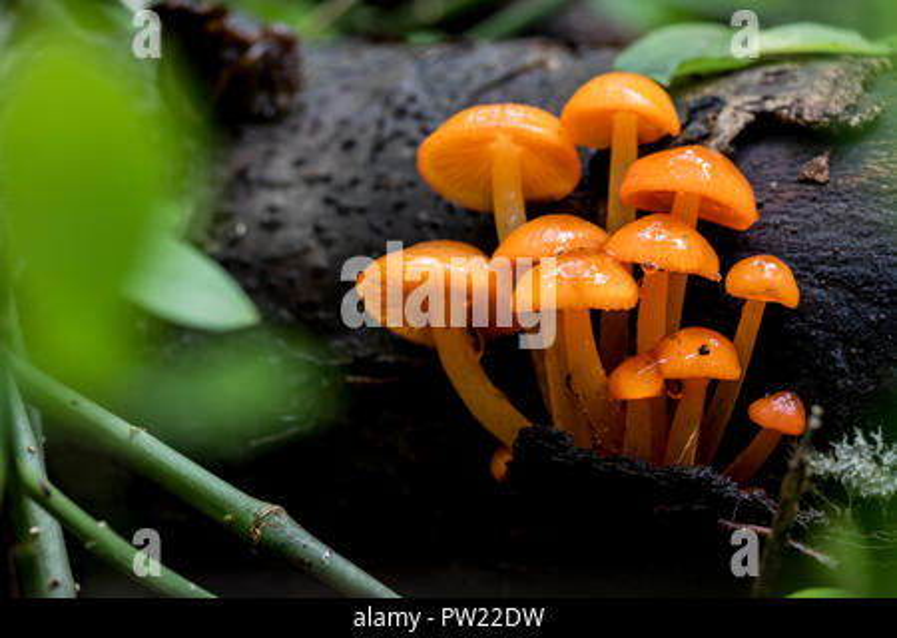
**Now determine: the blurred green leaf @ (716,48) or the green plant stalk @ (198,483), which is farther from the camera?**
The blurred green leaf.

**How far should the jaws open to grab the orange mushroom @ (618,132)?**
1.6 cm.

**For a two-finger grasp, how wide is the mushroom stem @ (614,222)?**
0.4 cm.

**What is the true length of the orange mushroom @ (618,132), not its size in pixels?**
4.4 cm.

**how far is the orange mushroom @ (618,132) from the blurred green leaf @ (716,48) in real life**
3.2 cm.

**Planning a pinch grasp on the mushroom cluster: how wide is it?**
6.8 cm.

